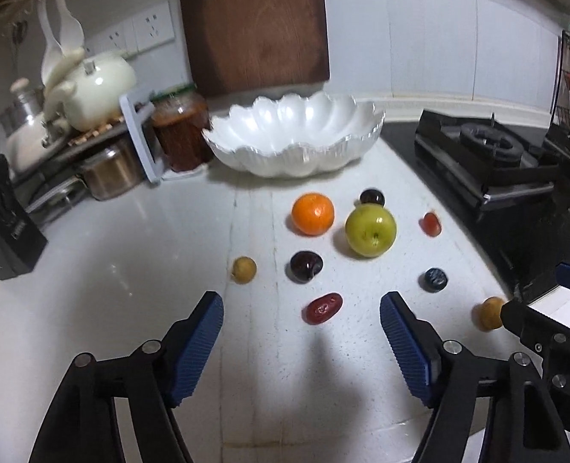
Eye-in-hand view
Distance of the point at x=483, y=152 from the lens in mm? Reply in plain English.
That's 295 mm.
please estimate depth for the point at x=188, y=337
Give it in mm. Reply in plain English.
That's 79 mm.
Tell me if the point at x=288, y=201 is nearer to the camera than 800 mm.
Yep
Judging from the image, how far is the point at x=188, y=337 from the point at x=143, y=66 in mm? Reply in plain English.
~579 mm
what depth is the point at x=284, y=421 at
Give it in mm. Reply in plain English.
Around 144 mm.
Work out how far the point at x=230, y=293 is from the camera's viewpoint. Give it in mm. Reply in plain English.
I'd estimate 235 mm.
